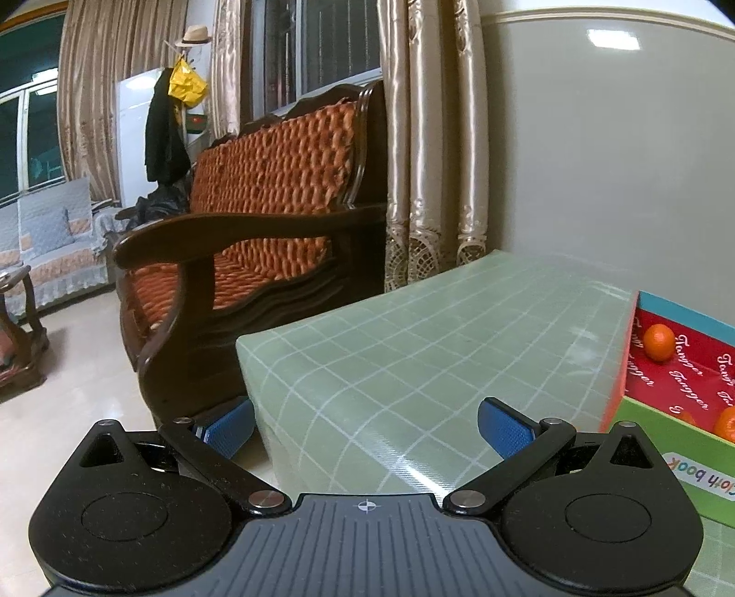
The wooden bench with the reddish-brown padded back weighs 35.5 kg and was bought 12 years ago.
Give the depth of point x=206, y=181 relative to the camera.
60.5 inches
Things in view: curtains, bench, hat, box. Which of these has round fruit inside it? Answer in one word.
Box
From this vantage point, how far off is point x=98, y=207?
82.4 inches
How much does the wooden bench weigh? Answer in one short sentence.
The wooden bench weighs 35.5 kg.
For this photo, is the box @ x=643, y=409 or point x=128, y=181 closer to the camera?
The box @ x=643, y=409
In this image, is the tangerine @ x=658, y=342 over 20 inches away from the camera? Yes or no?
No
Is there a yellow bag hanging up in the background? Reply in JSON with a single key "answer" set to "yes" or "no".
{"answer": "yes"}
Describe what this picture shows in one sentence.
A black gripper reaches toward a table with a green checked cover and an open box of orange fruit, in a room with a dark wooden bench and long curtains.
